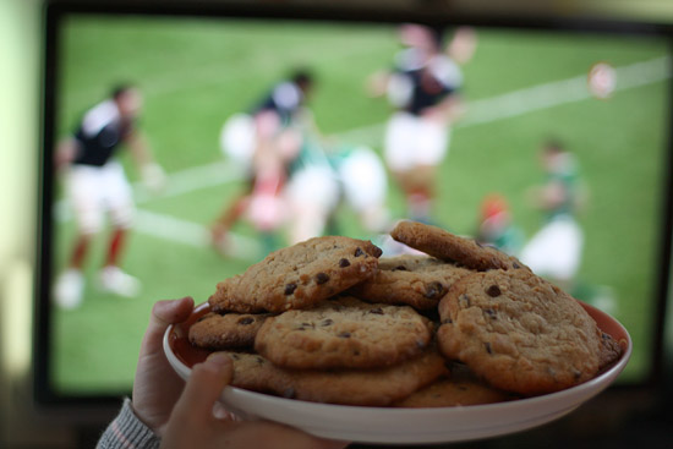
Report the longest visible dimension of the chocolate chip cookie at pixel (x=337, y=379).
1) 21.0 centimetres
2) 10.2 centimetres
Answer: 2
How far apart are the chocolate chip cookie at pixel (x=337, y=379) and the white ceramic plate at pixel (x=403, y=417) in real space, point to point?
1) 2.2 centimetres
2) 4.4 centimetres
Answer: 2
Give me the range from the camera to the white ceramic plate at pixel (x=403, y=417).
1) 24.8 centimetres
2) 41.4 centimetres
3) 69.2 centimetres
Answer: 2
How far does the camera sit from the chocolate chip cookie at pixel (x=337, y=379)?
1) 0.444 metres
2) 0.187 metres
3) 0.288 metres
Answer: 1
